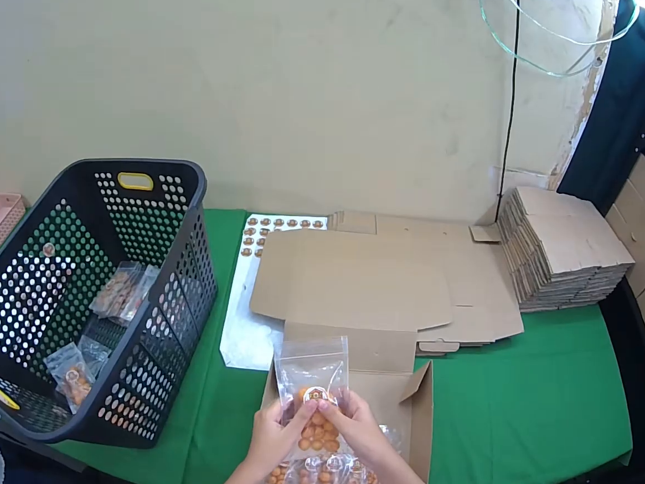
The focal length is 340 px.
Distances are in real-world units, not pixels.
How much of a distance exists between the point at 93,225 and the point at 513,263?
1.185 m

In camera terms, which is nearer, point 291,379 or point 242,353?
point 291,379

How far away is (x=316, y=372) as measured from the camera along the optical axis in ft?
1.398

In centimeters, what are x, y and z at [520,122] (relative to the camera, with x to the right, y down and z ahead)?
(53.5, -30.3, 74.9)

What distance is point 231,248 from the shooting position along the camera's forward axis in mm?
900

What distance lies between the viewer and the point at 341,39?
657 mm

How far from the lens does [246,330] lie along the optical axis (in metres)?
0.778

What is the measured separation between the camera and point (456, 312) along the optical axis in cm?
78.9

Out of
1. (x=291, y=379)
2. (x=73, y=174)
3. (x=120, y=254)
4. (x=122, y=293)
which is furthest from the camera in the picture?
(x=120, y=254)

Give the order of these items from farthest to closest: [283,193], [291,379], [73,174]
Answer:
1. [283,193]
2. [73,174]
3. [291,379]

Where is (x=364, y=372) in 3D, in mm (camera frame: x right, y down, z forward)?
(100, 292, 719)

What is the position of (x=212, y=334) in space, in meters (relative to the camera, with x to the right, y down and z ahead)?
(-0.252, 0.220, 0.747)

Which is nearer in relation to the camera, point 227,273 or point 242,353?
point 242,353

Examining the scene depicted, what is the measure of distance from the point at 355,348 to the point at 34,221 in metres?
0.799

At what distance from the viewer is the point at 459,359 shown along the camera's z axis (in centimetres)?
74.2

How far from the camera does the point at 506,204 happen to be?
954 mm

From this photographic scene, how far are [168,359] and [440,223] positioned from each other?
0.857 m

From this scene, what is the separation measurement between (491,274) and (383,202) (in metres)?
0.388

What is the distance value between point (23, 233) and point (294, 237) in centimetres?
71.8

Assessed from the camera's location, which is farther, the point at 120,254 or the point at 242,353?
the point at 120,254

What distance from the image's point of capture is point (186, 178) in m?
0.634

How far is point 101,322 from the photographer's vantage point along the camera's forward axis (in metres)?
0.757

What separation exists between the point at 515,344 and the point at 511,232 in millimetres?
342
